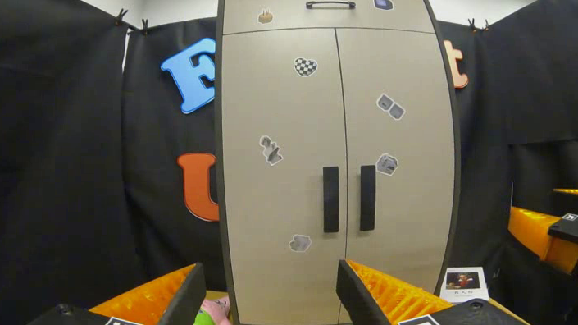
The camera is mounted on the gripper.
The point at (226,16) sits 51 cm from the camera.
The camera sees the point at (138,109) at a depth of 97 cm.
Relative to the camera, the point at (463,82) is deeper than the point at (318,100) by 50 cm.
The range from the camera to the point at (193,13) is 128 cm.
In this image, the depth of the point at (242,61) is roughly 51 cm.
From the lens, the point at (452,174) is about 50 cm away.
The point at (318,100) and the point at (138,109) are 84 cm apart.
